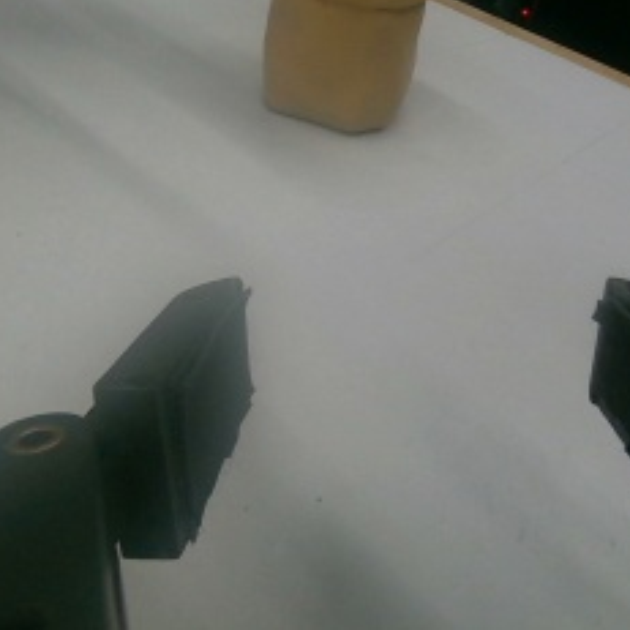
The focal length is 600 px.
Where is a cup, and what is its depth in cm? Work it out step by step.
Position in the image: (345, 45)
Edge pixels: (265, 54), (415, 54)
Span in the image = 415 - 265 = 150 px
Real span ~ 6.6 cm
Depth = focal length * real span / span in the image = 600 * 6.6 / 150 = 26.4 cm
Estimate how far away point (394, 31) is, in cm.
24.5
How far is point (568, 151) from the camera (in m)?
0.311
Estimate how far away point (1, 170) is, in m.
0.203
